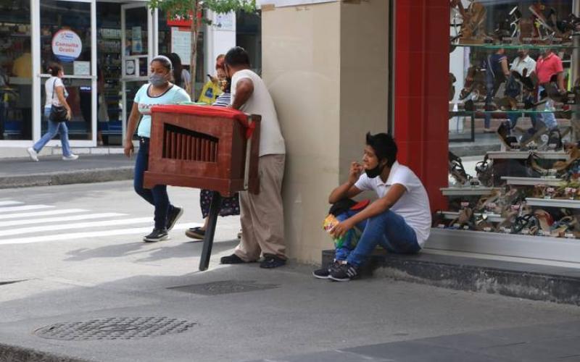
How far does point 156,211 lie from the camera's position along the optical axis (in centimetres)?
1869

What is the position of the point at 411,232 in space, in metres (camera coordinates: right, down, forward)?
(0.92, 0.39, 14.08)

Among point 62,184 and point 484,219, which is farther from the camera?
point 62,184

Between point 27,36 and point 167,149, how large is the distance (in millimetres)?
20936

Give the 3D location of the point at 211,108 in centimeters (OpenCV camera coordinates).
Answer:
(-63, -58, 1487)

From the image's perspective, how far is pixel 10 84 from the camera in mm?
35291

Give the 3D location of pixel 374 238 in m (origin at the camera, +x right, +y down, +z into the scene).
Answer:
(0.63, 0.43, 13.85)

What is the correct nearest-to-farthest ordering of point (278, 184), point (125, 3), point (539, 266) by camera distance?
1. point (539, 266)
2. point (278, 184)
3. point (125, 3)

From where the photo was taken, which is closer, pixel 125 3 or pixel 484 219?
pixel 484 219

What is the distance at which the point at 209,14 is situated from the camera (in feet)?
131

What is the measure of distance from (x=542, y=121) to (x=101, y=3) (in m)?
23.9

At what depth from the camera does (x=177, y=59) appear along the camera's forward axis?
20.4 meters

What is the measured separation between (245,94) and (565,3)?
8.91 feet

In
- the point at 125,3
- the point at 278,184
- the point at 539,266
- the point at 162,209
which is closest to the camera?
the point at 539,266

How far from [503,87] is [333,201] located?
5.94ft

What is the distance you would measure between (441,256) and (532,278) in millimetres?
1607

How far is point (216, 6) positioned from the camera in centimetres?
3501

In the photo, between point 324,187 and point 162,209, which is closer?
point 324,187

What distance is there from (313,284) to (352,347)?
3.74m

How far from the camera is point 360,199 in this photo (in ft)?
50.1

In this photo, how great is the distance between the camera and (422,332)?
1118 cm

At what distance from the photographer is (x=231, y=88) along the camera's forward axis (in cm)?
1576

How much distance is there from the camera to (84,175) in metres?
30.2
